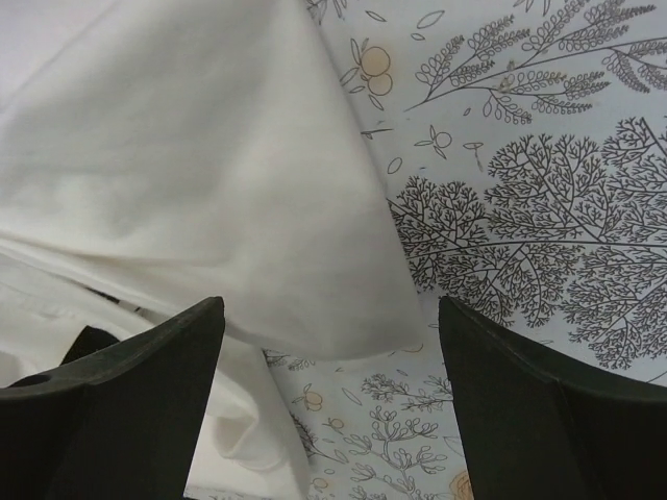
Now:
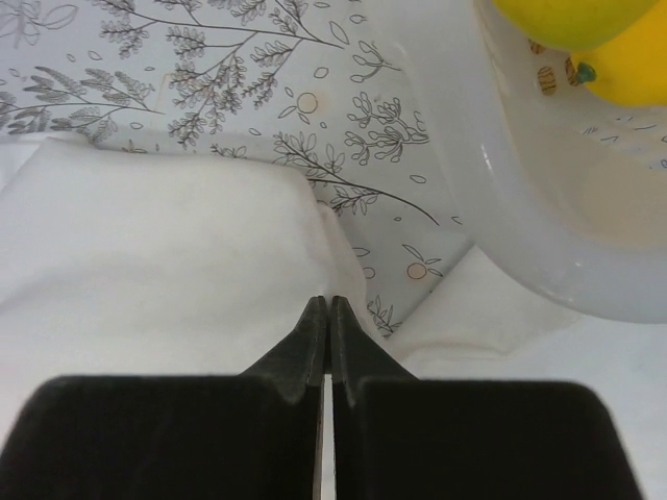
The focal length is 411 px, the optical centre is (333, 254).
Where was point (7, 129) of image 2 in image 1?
out of view
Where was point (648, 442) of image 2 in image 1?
out of view
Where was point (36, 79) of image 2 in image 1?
out of view
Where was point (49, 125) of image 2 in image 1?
out of view
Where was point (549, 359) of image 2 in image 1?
out of view
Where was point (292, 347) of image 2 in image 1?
on the gripper
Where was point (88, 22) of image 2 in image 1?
out of view
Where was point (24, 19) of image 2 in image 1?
out of view
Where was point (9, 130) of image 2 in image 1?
out of view
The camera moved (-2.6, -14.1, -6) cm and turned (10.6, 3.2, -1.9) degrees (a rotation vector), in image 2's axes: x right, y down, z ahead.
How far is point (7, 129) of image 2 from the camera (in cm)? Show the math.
Match in image 1: out of view, so can't triangulate
Depth by eye ≈ 21.2 cm
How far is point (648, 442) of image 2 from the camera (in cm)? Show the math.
Match in image 1: out of view, so can't triangulate
Depth by eye ≈ 18.7 cm
